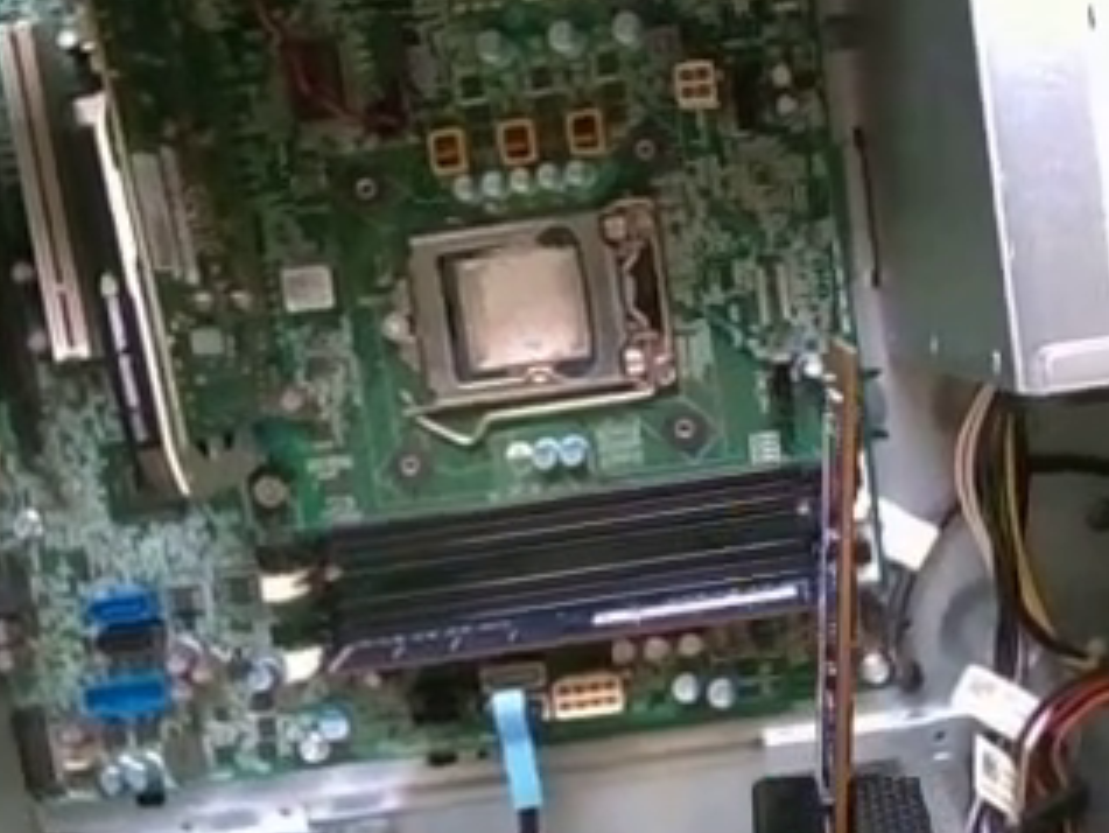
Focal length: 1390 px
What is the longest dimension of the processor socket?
Approx. 68 millimetres
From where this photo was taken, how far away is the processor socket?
Approx. 368 millimetres
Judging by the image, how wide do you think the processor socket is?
Approx. 48 millimetres
